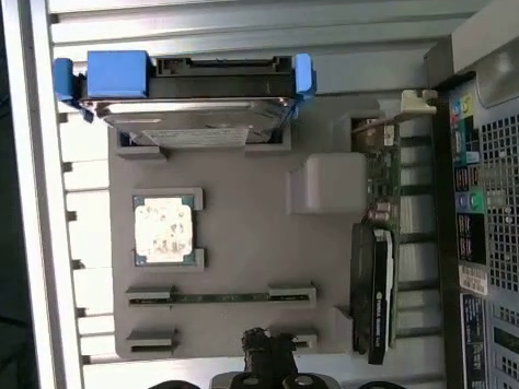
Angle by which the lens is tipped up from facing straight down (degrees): 3 deg
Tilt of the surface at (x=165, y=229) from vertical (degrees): 87 deg
